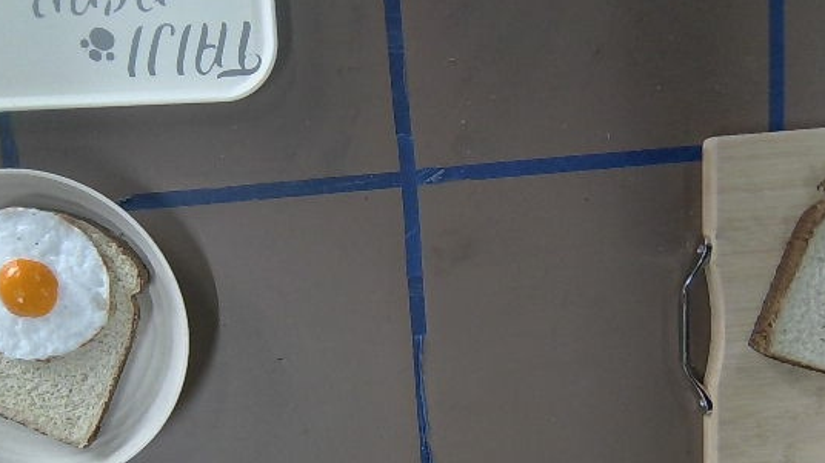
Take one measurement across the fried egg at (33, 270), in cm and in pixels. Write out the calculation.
Actual size ≈ 9.1 cm
Edges: (33, 209), (33, 359)
Size in the image = 359 - 209 = 150 px
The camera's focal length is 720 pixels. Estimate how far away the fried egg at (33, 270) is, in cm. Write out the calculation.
Distance from the camera = focal length · actual size / size in the image = 720 · 9.1 / 150 = 43.7 cm
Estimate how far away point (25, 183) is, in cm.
42.3
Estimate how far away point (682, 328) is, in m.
0.47
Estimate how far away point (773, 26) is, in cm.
44.3
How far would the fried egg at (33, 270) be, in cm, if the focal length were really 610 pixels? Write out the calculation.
Distance from the camera = focal length · actual size / size in the image = 610 · 9.1 / 150 = 37.0 cm
